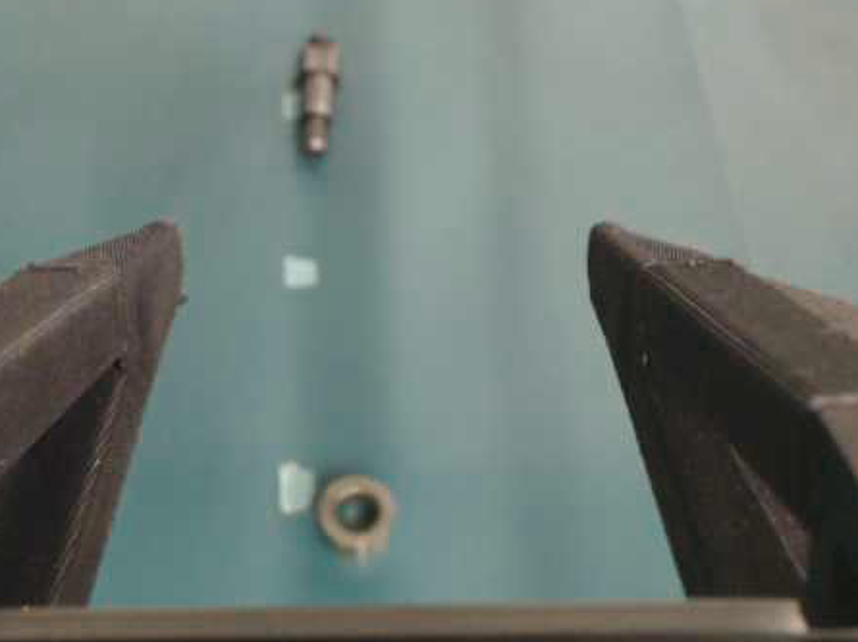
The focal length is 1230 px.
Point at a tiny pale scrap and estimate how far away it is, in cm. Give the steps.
Location: (294, 486)
Opposite edges: (295, 461), (295, 515)
Size in pixels = 515 - 461 = 54 px
Actual size: about 1.8 cm
Distance from the camera = focal length * actual size / size in pixels = 1230 * 1.8 / 54 = 41.0 cm
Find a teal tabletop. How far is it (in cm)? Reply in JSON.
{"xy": [606, 24], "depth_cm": 56.3}
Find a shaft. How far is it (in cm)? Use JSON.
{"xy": [315, 95], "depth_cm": 49.8}
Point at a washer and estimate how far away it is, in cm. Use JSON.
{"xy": [353, 513], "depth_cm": 39.4}
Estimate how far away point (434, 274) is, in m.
0.46
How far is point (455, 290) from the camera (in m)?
0.46
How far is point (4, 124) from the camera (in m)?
0.49
